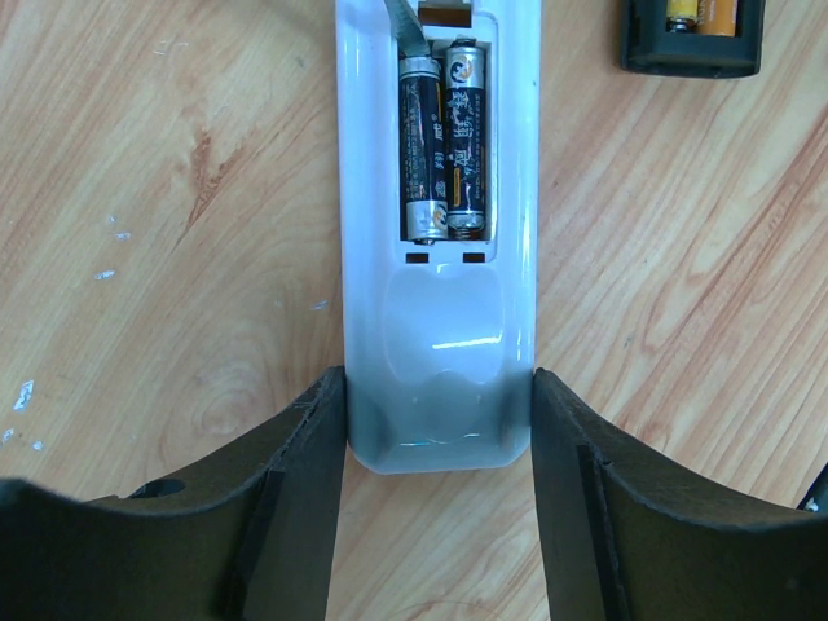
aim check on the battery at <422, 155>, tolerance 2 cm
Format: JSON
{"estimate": false}
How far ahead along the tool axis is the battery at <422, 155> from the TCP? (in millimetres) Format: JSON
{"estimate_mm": 31}
